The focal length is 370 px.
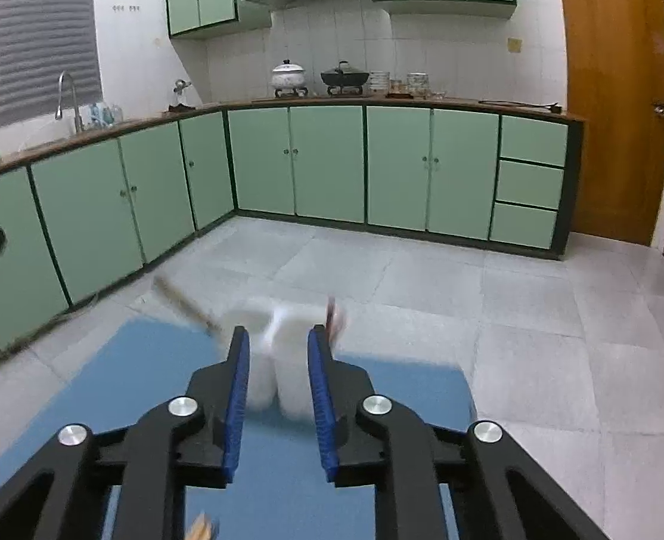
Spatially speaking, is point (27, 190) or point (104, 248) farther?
point (104, 248)

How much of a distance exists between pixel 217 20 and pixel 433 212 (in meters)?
1.860

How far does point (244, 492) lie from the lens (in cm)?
34.3

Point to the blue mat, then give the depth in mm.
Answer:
(134, 373), 492 mm

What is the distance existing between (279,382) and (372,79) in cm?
191.8

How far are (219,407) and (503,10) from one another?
2.279m

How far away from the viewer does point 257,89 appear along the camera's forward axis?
8.351 ft

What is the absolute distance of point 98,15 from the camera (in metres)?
1.514

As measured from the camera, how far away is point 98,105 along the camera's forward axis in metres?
1.743

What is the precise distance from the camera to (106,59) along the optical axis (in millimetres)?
1695

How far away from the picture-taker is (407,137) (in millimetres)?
1830

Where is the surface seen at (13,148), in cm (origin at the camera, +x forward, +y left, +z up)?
(129.5, 165.2, 62.0)

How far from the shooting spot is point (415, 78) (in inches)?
68.75

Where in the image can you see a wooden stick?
[182, 299]

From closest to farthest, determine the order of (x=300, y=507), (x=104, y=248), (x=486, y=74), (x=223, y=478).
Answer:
(x=223, y=478) < (x=300, y=507) < (x=104, y=248) < (x=486, y=74)

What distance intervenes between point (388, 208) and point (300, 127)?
27.59 inches

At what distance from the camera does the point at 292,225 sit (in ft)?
7.589

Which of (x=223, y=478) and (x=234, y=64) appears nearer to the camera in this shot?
(x=223, y=478)

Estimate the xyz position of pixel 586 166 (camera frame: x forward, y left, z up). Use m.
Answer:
(1.944, -1.733, 0.628)
